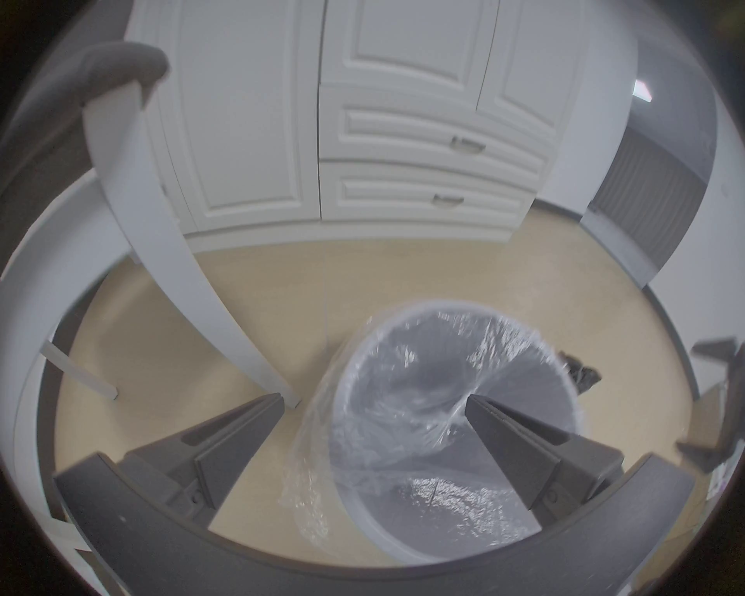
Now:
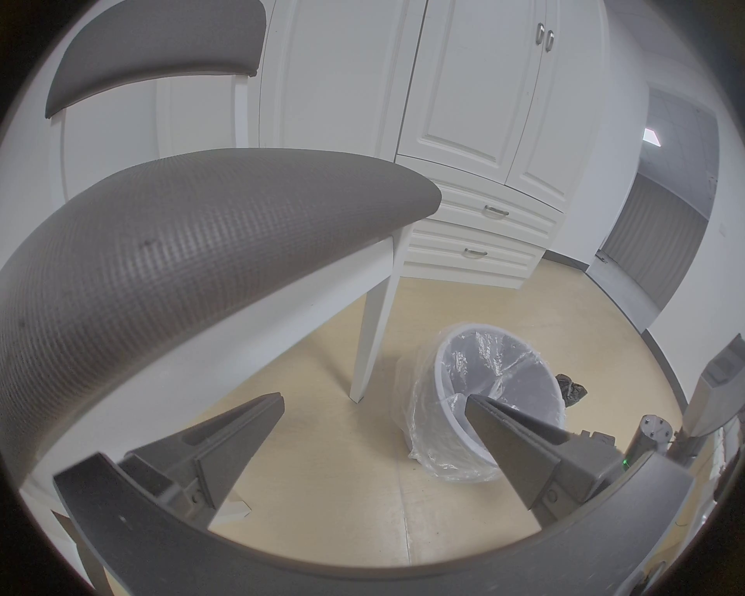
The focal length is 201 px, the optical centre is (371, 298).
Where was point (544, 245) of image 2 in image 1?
[533, 187]
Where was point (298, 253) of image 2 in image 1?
moved
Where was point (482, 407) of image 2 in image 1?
on the gripper
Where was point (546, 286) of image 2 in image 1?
[538, 238]
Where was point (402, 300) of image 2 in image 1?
[359, 267]
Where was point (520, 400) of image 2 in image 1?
hidden
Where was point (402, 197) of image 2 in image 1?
moved
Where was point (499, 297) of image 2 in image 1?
[483, 253]
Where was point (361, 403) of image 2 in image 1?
[298, 409]
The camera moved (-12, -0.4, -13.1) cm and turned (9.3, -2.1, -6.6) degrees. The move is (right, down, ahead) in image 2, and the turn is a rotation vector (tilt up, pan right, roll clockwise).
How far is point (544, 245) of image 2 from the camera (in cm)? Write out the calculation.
In image 1: (533, 187)
Lens distortion: too large to triangulate
Estimated depth ≈ 72.4 cm
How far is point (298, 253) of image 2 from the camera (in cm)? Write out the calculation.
In image 1: it moved, so can't triangulate
Estimated depth ≈ 5.9 cm
